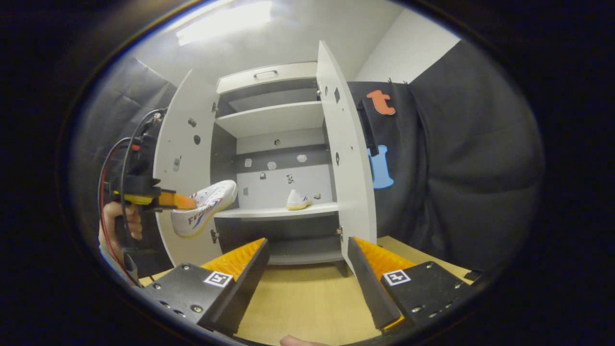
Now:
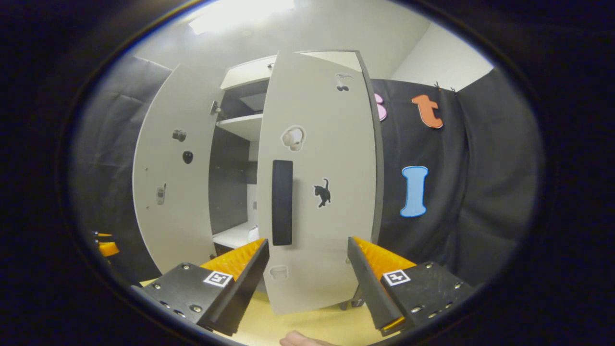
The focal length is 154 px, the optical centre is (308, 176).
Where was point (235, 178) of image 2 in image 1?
[227, 169]
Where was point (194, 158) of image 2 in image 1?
[201, 142]
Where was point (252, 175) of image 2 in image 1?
[241, 165]
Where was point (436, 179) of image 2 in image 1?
[397, 156]
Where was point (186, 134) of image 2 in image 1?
[196, 122]
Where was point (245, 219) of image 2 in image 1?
[237, 204]
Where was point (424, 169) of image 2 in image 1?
[384, 147]
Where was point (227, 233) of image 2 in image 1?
[223, 213]
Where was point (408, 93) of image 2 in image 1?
[365, 90]
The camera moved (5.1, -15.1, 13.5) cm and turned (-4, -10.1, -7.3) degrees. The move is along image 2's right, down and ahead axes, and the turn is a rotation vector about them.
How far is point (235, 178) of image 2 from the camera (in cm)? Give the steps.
In image 1: (227, 169)
Lens distortion: too large to triangulate
Depth by eye ≈ 59.9 cm
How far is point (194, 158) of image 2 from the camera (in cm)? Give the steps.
In image 1: (201, 142)
Lens distortion: too large to triangulate
Depth by eye ≈ 35.2 cm
